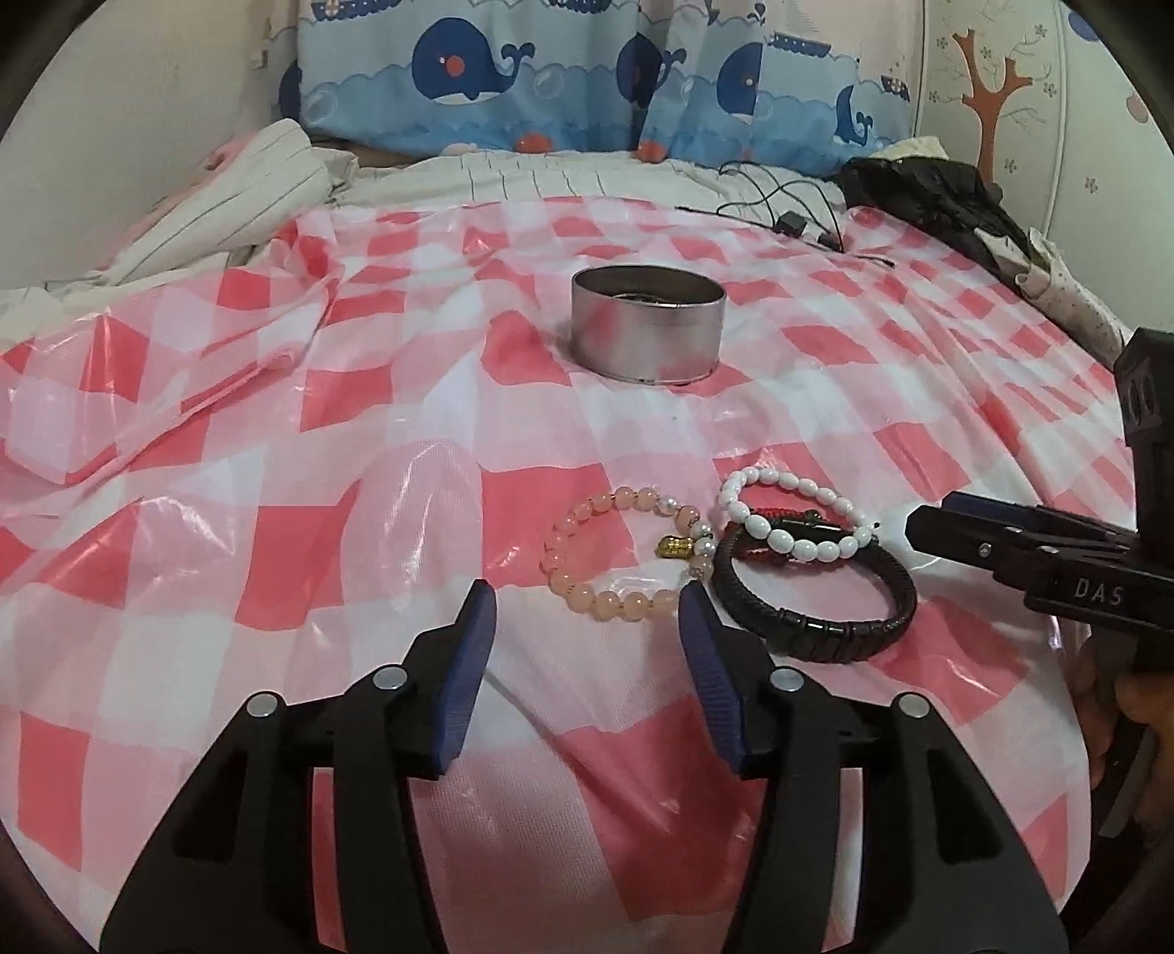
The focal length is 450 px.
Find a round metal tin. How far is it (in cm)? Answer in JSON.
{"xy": [649, 323], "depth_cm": 23.1}
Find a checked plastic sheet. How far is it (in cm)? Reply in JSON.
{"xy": [293, 440], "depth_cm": 17.5}
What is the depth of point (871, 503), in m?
0.182
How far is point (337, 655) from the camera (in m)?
0.116
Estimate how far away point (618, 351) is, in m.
0.246
